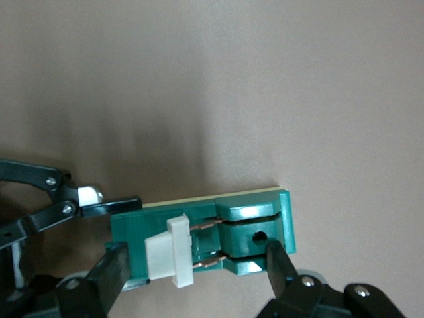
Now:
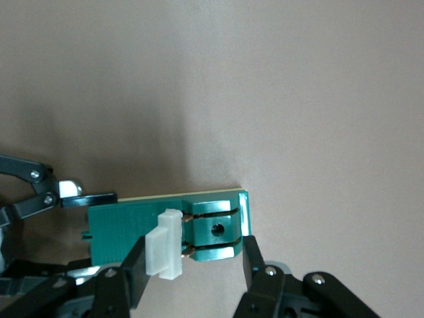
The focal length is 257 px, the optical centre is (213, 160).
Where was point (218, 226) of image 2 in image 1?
[259, 233]
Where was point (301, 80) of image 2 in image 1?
[343, 60]
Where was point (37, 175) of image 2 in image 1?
[53, 182]
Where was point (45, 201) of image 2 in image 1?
[63, 210]
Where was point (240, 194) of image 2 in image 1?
[281, 195]
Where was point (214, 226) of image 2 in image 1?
[255, 234]
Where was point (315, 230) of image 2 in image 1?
[365, 232]
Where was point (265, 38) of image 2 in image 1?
[299, 14]
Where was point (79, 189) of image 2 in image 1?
[100, 195]
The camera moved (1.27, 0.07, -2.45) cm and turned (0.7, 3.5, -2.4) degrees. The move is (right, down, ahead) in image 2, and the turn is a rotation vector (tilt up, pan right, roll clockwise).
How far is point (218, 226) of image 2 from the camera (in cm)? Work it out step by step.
In image 1: (259, 233)
Lens distortion: small
Corrected for the turn = (259, 233) rotated by (-0.7, -3.5, 2.4) degrees = (240, 237)
Parallax in x = 240 - 218 = 22 px
Pixels from centre = 240 - 213 = 27 px
Depth = (focal length * move right - pixels from centre * move ahead) / parallax = (257 * 1.27 - 27 * (-2.45)) / 22 = (326.39 - (-66.15)) / 22 = 392.54 / 22 = 17.8 cm
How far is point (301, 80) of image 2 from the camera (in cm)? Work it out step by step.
In image 1: (343, 60)
Lens distortion: small
Corrected for the turn = (343, 60) rotated by (-0.7, -3.5, 2.4) degrees = (327, 71)
Parallax in x = 327 - 301 = 26 px
Pixels from centre = 327 - 213 = 114 px
Depth = (focal length * move right - pixels from centre * move ahead) / parallax = (257 * 1.27 - 114 * (-2.45)) / 26 = (326.39 - (-279.3)) / 26 = 605.69 / 26 = 23.3 cm
